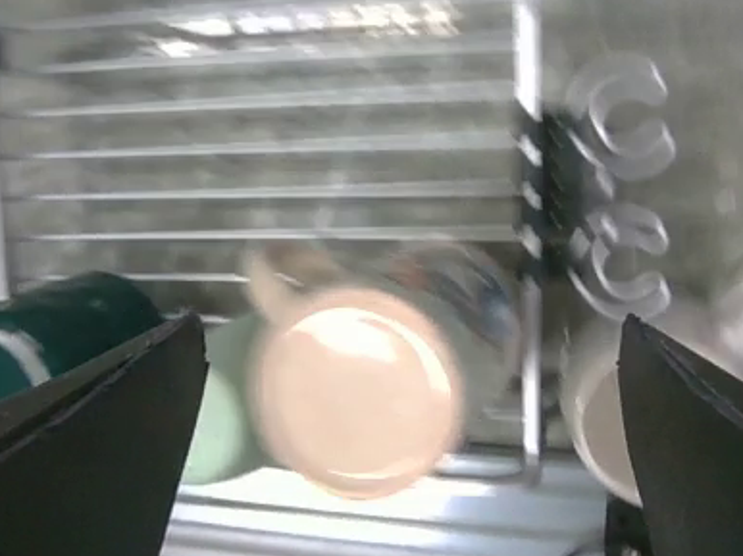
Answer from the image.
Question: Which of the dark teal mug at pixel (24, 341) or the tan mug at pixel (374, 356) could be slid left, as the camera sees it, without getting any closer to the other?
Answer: The dark teal mug

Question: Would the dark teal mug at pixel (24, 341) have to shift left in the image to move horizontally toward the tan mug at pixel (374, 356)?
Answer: No

